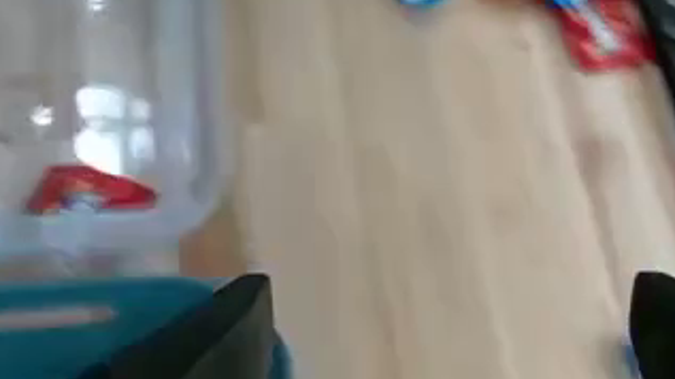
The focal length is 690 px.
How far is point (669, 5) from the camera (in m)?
0.536
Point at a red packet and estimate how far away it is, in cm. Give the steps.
Position in the image: (77, 190)
Edges: (34, 190), (142, 185)
Size in pixels = sqrt((142 - 34)^2 + (190 - 185)^2) = 108 px
Actual size: about 5.5 cm
Depth = focal length * actual size / size in pixels = 690 * 5.5 / 108 = 35.1 cm
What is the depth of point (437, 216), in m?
0.431
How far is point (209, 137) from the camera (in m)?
0.249
